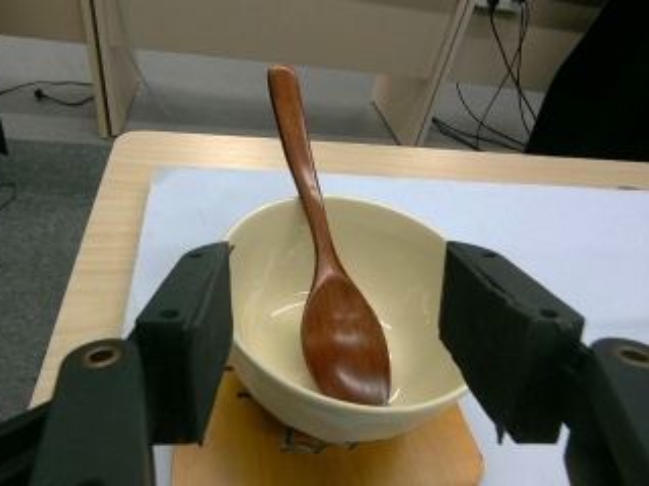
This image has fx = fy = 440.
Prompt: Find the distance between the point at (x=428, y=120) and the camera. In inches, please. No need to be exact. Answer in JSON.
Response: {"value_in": 71}

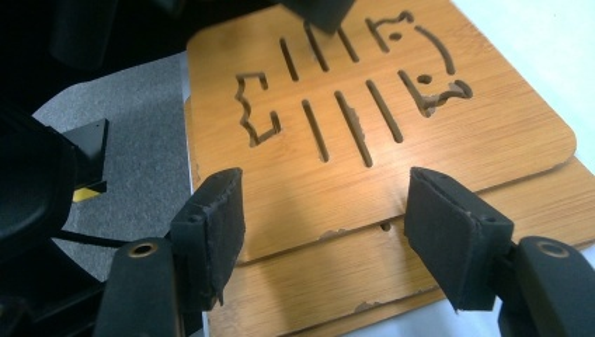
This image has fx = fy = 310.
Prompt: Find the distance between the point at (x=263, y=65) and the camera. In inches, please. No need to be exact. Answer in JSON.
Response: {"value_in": 6}

